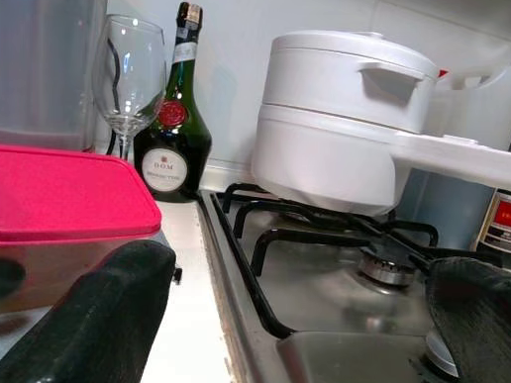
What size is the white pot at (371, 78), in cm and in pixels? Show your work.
Actual size ≈ 17.3 cm
Endpoints: (270, 58), (432, 90)
Apparent size = √((432 − 270)² + (90 − 58)²) = 165 px
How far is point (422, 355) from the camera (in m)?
0.211
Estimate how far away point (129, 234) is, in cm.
20.8
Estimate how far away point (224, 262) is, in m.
0.314
